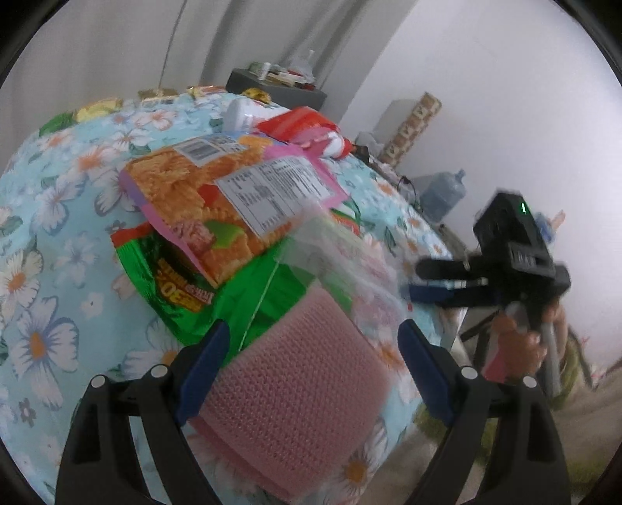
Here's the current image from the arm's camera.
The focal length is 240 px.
viewer distance to pixel column 483, row 187 - 54 inches
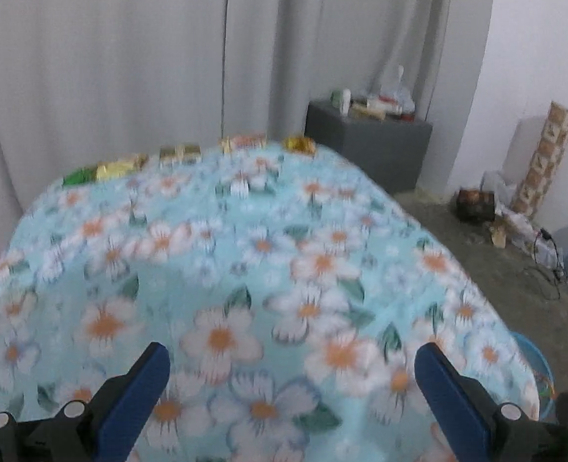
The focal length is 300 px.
viewer distance to pixel column 455, row 244 - 48 inches
